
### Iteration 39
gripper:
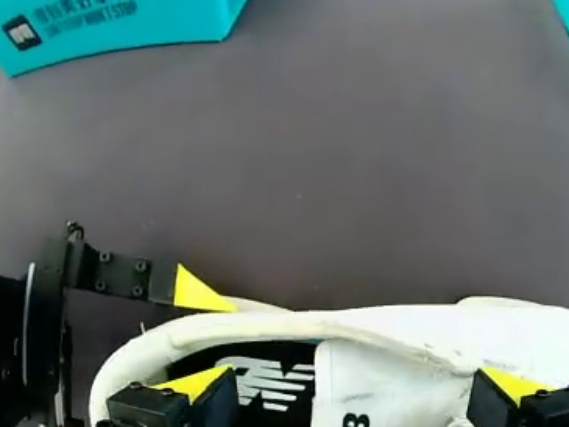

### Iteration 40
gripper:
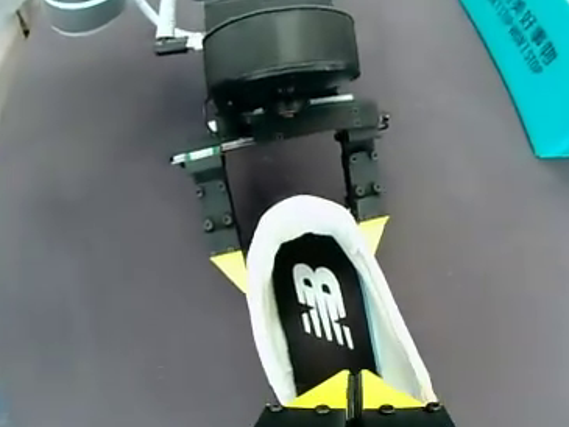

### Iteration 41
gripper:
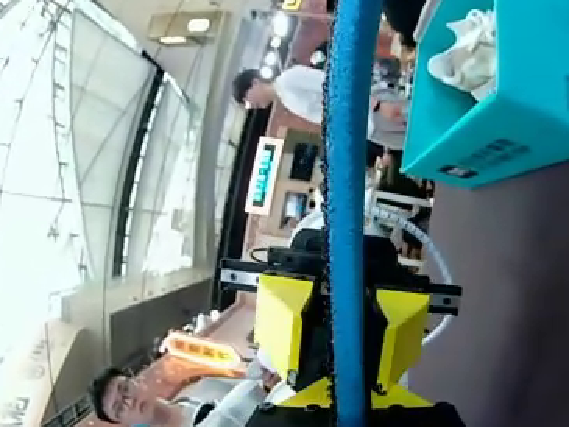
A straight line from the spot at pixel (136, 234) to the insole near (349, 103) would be 667.1cm long.
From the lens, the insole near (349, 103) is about 6.1cm away.
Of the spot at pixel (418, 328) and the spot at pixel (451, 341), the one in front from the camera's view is the spot at pixel (418, 328).
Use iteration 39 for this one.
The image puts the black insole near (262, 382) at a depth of 15.1cm.
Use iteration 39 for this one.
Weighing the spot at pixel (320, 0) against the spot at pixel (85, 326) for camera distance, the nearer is the spot at pixel (85, 326).
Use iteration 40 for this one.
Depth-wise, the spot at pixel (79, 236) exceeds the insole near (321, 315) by 5.9cm.
